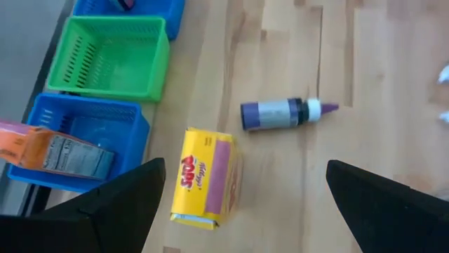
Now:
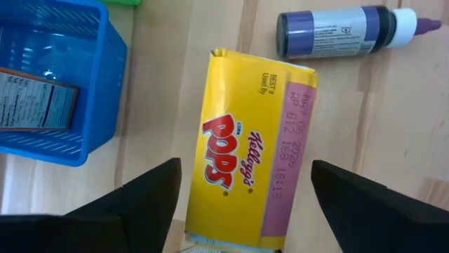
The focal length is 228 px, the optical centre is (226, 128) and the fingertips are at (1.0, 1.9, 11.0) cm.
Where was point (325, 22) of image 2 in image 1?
[266, 108]
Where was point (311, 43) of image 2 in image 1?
[258, 121]
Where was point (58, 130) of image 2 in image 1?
[100, 180]
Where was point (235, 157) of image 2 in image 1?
[194, 174]
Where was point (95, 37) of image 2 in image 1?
[132, 122]
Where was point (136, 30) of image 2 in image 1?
[156, 116]
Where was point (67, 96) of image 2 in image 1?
[108, 158]
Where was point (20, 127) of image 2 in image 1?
[82, 175]
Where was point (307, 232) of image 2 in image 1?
out of view
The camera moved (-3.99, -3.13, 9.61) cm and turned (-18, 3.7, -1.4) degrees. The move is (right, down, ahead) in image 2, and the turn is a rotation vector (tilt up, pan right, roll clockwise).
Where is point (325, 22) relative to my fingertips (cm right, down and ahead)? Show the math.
Match in image 1: (266, 108)
Lens distortion: small
With the camera's turn undone = (266, 108) rotated by (18, -3.7, 1.4) degrees = (255, 33)
Shift in x = 255 - 325 = -70 px
Pixels from centre = 255 - 226 = 29 px
Depth = (focal length × move right - pixels from centre × move ahead) / shift = (228 × (-3.99) - 29 × 9.61) / (-70) = (-909.72 - 278.69) / (-70) = -1188.41 / (-70) = 17.0 cm
Right of the camera = (x - centre x) × depth / focal length = (325 - 226) × 17.0 / 228 = 7.4 cm
Down from the camera = (y - centre y) × depth / focal length = (22 - 128) × 17.0 / 228 = -7.9 cm
Offset = (right, down, depth) - fingertips = (7.4, -7.9, 17.0) - (1.0, 1.9, 11.0) = (6.4, -9.8, 6.0) cm
Between the fingers? no
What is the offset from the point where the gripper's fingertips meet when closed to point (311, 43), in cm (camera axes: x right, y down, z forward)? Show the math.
Match in image 1: (258, 121)
Lens distortion: small
With the camera's turn undone = (258, 121) rotated by (18, -3.7, 1.4) degrees = (246, 47)
Shift in x = 246 - 311 = -65 px
Pixels from centre = 246 - 226 = 20 px
Depth = (focal length × move right - pixels from centre × move ahead) / shift = (228 × (-3.99) - 20 × 9.61) / (-65) = (-909.72 - 192.2) / (-65) = -1101.92 / (-65) = 17.0 cm
Right of the camera = (x - centre x) × depth / focal length = (311 - 226) × 17.0 / 228 = 6.3 cm
Down from the camera = (y - centre y) × depth / focal length = (43 - 128) × 17.0 / 228 = -6.3 cm
Offset = (right, down, depth) - fingertips = (6.3, -6.3, 17.0) - (1.0, 1.9, 11.0) = (5.3, -8.2, 6.0) cm
Between the fingers? no
